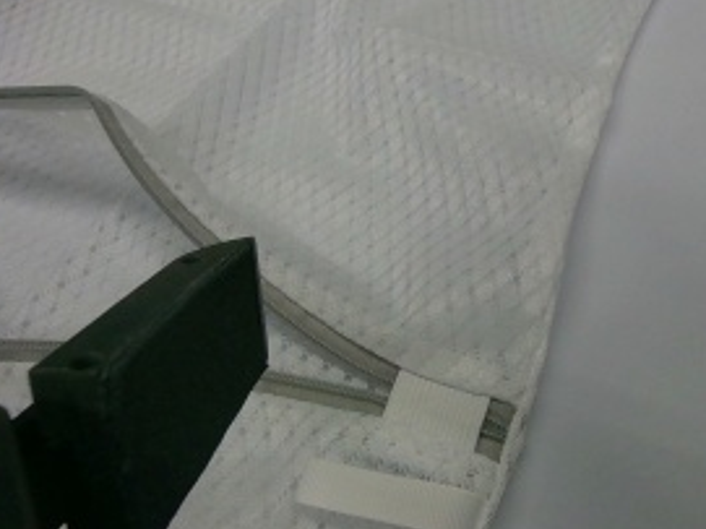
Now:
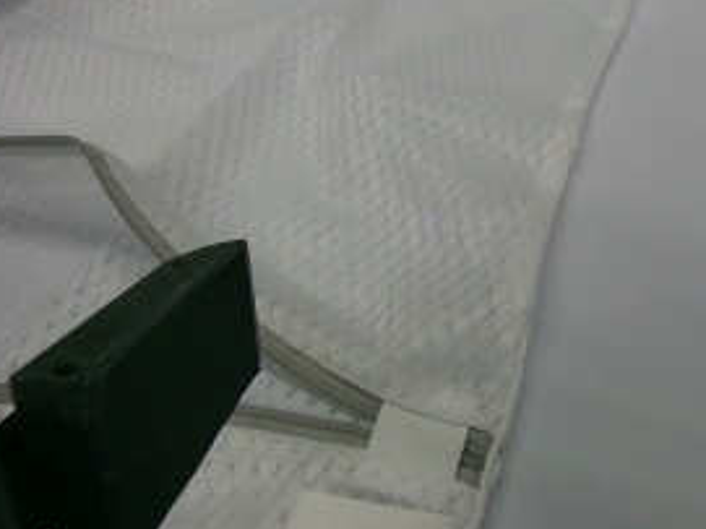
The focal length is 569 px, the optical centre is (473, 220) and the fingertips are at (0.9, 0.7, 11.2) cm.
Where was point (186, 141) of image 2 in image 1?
[200, 97]
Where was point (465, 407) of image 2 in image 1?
[486, 377]
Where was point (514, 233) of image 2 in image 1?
[541, 195]
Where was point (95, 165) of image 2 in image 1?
[102, 118]
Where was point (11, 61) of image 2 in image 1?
[26, 15]
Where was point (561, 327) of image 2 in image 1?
[589, 293]
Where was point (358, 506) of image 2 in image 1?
[372, 477]
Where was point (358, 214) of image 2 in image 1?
[376, 175]
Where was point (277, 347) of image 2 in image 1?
[290, 311]
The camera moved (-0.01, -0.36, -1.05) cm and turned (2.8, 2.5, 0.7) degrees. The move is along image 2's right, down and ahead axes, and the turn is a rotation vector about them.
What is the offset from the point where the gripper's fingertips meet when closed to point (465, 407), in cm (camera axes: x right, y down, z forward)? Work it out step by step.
In image 1: (486, 377)
Lens distortion: small
Corrected for the turn = (486, 377) rotated by (-2.8, -2.5, -0.7) degrees = (463, 407)
Disparity in x = 463 - 465 = -2 px, too small to triangulate
Depth by eye ~ 15.4 cm
Right of the camera = (x - centre x) * depth / focal length = (465 - 473) * 15.4 / 569 = -0.2 cm
Down from the camera = (y - centre y) * depth / focal length = (407 - 220) * 15.4 / 569 = 5.1 cm
Offset = (right, down, depth) - fingertips = (-0.2, 5.1, 15.4) - (0.9, 0.7, 11.2) = (-1.1, 4.4, 4.2) cm
Between the fingers? no
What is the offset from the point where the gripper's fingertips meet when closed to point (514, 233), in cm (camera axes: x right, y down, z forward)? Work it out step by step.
In image 1: (541, 195)
Lens distortion: small
Corrected for the turn = (541, 195) rotated by (-2.8, -2.5, -0.7) degrees = (516, 222)
Disparity in y = 222 - 233 = -11 px
Pixels from centre = 222 - 220 = 2 px
Depth = (focal length * move down - pixels from centre * move ahead) / disparity = (569 * (-0.36) - 2 * (-1.05)) / (-11) = (-204.84 - (-2.1)) / (-11) = -202.74 / (-11) = 18.4 cm
Right of the camera = (x - centre x) * depth / focal length = (514 - 473) * 18.4 / 569 = 1.3 cm
Down from the camera = (y - centre y) * depth / focal length = (233 - 220) * 18.4 / 569 = 0.4 cm
Offset = (right, down, depth) - fingertips = (1.3, 0.4, 18.4) - (0.9, 0.7, 11.2) = (0.4, -0.3, 7.2) cm
Between the fingers? no
